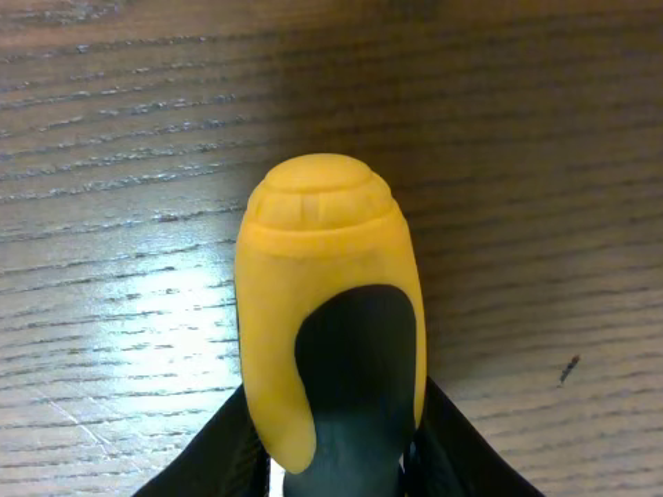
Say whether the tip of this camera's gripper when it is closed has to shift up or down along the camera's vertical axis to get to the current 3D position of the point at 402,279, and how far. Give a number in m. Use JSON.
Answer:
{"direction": "up", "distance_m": 0.030}

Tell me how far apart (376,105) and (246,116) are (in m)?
0.023

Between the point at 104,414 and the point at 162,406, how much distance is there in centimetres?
1.4

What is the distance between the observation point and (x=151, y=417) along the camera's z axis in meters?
0.101

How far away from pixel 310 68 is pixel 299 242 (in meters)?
0.033

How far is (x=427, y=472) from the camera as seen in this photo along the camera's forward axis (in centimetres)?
7.5

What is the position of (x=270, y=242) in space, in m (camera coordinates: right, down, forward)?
(-0.009, -0.001, 0.066)

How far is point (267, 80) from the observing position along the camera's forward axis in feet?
0.255

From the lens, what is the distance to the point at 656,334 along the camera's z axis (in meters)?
0.093

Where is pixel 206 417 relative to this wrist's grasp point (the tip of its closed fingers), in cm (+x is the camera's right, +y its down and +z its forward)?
(-2.8, 0.4, 0.6)

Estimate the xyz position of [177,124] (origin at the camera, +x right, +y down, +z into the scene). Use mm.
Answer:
(-28, -22, 81)

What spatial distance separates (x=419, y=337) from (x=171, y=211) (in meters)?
0.051

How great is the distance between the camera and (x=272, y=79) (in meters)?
0.078

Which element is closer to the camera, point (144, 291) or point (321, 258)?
point (321, 258)

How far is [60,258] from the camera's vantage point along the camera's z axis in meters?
0.089

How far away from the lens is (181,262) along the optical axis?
0.292 feet

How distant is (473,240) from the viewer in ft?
0.284

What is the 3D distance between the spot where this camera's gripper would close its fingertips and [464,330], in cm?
3.3

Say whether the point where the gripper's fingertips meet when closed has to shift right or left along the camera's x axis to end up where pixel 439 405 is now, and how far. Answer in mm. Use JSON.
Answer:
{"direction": "right", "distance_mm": 19}

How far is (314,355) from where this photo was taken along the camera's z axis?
6.6cm

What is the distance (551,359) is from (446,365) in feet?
0.073

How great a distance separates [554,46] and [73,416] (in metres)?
0.123

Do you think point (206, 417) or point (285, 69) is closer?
point (285, 69)

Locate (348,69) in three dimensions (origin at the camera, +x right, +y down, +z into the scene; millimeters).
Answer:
(3, -31, 77)
